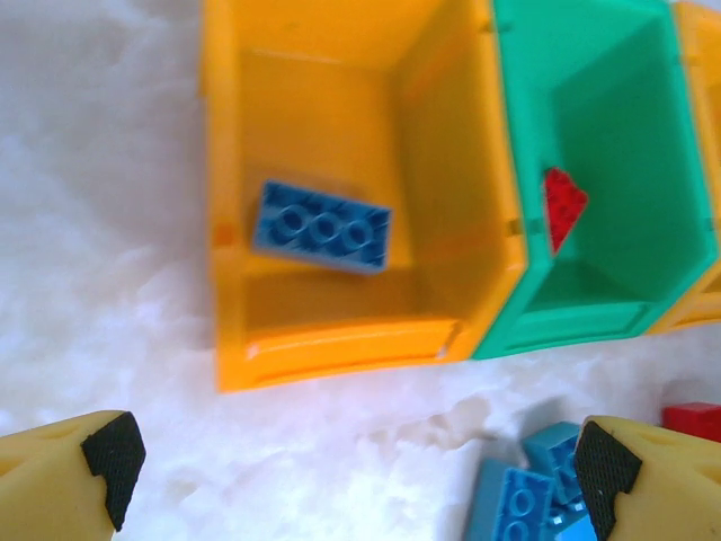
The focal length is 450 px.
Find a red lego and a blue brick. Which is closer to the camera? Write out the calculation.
Red lego: at (567, 202), depth ~ 26.5 cm
Blue brick: at (319, 228), depth ~ 21.0 cm
Comparison: 21.0 < 26.5
Answer: blue brick
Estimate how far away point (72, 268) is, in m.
0.193
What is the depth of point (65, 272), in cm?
19.2
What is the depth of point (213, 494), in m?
0.201
